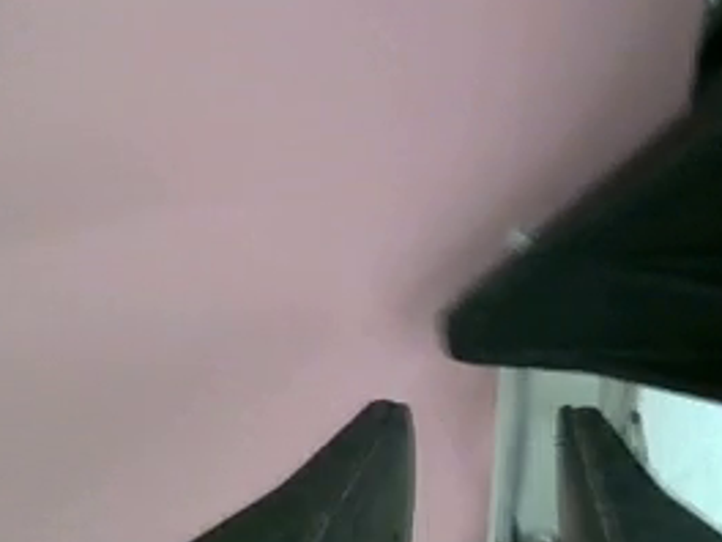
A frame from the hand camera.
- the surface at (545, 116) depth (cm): 21
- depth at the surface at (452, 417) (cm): 23
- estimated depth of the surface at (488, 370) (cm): 23
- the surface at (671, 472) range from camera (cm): 34
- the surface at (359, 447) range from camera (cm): 12
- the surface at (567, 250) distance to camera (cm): 18
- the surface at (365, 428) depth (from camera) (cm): 13
